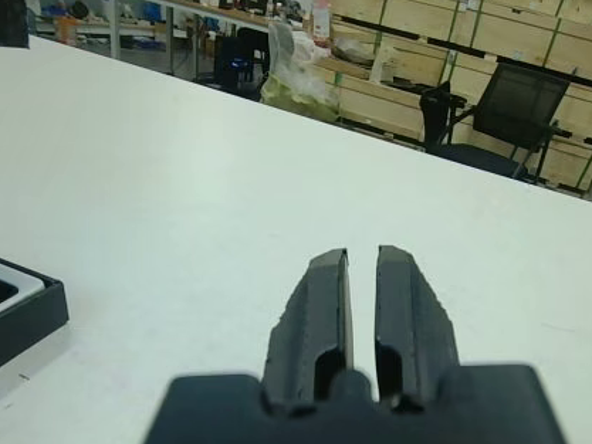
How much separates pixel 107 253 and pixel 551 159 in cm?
271.9

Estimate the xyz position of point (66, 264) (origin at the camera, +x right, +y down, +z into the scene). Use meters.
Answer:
(-0.121, 0.024, 0.245)

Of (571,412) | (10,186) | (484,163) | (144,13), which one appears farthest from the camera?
(144,13)

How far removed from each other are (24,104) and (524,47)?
8.487 ft

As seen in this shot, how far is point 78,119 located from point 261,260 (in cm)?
30.8

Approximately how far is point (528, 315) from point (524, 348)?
4.1 centimetres

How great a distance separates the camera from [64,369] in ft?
0.583

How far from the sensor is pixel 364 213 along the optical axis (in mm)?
376

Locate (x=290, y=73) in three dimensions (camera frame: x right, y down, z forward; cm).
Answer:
(-2.2, -87.4, 266.4)

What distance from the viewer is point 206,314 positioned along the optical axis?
22.1cm

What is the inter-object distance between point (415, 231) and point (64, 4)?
5.537m

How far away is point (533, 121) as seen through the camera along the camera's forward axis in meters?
2.105

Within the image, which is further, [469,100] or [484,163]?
[469,100]

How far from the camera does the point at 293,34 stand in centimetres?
279.8

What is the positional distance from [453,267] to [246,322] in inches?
6.64

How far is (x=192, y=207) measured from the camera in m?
0.333

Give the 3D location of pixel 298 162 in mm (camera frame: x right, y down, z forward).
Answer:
(4, -64, 477)

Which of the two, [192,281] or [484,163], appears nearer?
[192,281]

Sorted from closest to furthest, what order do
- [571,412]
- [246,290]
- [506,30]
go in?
[571,412] → [246,290] → [506,30]

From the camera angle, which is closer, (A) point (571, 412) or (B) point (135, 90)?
(A) point (571, 412)

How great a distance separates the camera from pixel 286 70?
267.9cm

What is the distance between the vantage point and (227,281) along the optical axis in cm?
25.0

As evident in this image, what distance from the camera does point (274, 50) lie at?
9.166 feet
